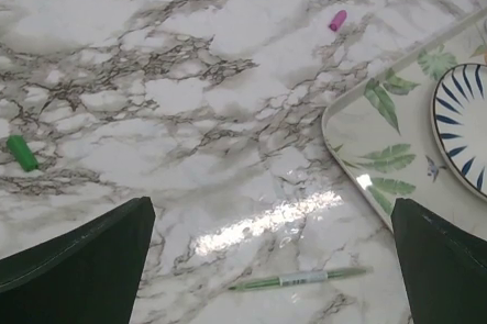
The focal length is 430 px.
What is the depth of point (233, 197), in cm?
41.1
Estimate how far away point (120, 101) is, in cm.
40.6
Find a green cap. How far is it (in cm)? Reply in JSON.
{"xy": [17, 144], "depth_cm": 35.2}
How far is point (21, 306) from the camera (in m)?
0.078
